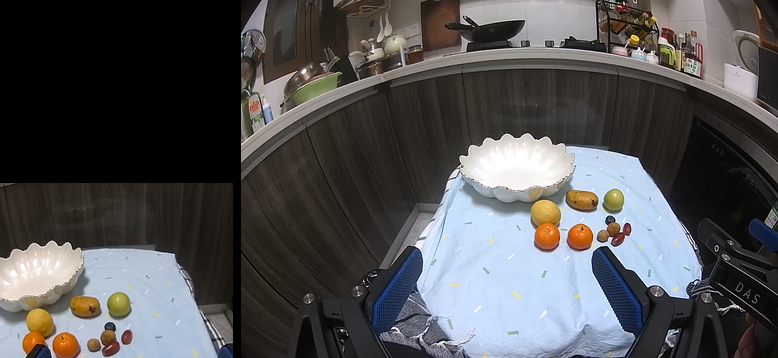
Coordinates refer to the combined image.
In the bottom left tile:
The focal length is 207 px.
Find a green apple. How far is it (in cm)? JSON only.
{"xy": [119, 303], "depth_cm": 39.8}
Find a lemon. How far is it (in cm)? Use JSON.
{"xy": [39, 322], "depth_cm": 34.5}
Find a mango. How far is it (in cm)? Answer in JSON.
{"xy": [85, 306], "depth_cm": 39.9}
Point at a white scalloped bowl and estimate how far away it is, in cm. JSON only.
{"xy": [31, 273], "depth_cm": 55.1}
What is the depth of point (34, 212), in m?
0.696
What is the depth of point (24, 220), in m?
0.708
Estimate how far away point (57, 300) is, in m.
0.423
